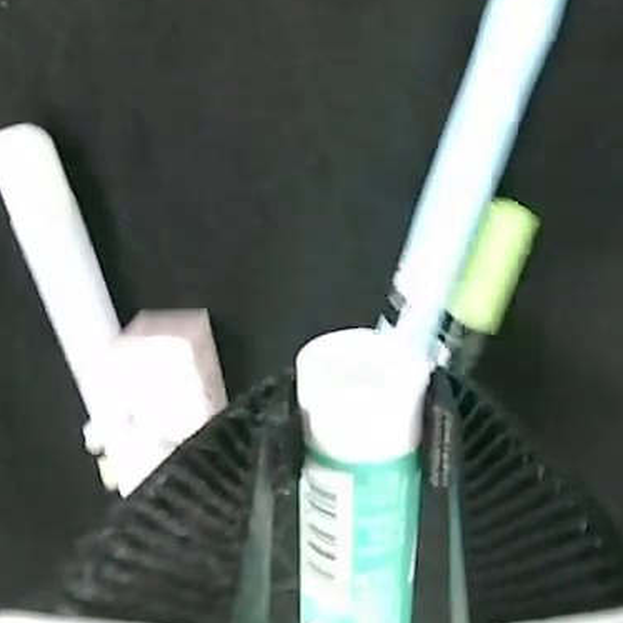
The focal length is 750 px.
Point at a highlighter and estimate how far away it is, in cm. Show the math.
Location: (488, 262)
Opposite edges: (462, 278), (512, 297)
Size in pixels = √((512 − 462)² + (297 − 278)²) = 53 px
Real size ≈ 1.1 cm
Distance from the camera = focal length × real size / size in pixels = 750 × 1.1 / 53 = 15.6 cm
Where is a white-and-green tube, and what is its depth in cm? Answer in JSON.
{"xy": [360, 525], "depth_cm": 13.0}
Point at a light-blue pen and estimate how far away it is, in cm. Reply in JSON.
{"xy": [488, 109], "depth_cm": 13.5}
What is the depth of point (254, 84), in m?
0.14
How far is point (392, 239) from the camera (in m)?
0.16
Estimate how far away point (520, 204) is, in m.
0.15
